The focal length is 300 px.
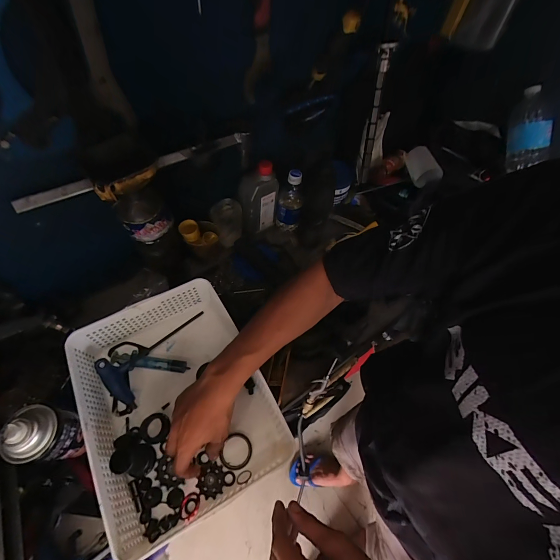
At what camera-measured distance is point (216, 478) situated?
444 mm

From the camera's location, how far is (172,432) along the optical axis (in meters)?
0.418

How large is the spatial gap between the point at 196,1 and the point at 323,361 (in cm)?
60.0

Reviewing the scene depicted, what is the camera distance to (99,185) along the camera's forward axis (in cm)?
38.1

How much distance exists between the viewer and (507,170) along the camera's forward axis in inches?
31.83

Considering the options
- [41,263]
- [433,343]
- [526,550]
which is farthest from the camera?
[41,263]

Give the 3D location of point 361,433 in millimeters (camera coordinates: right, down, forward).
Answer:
(149, 278, 545)

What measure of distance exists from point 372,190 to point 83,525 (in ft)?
2.867

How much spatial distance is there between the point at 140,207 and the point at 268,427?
1.338 feet

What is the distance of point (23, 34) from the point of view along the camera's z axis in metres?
0.323

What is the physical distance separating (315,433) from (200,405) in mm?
1037

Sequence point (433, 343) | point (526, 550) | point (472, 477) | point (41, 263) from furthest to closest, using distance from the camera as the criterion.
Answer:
point (41, 263), point (433, 343), point (472, 477), point (526, 550)

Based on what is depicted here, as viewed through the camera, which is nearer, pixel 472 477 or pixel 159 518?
pixel 472 477

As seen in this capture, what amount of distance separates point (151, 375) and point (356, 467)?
45.6 cm

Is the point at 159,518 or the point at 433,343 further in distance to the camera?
the point at 159,518

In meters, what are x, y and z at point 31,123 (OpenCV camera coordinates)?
(-0.301, -0.190, 0.364)

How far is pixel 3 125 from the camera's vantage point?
350 millimetres

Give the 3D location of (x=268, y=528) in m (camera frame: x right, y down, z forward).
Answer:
(-0.043, 0.937, 1.131)

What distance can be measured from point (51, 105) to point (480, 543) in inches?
25.73

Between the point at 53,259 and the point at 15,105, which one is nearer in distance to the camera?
the point at 15,105

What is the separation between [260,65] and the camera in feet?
1.660

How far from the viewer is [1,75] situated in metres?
0.331

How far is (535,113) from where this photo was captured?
70.9 centimetres
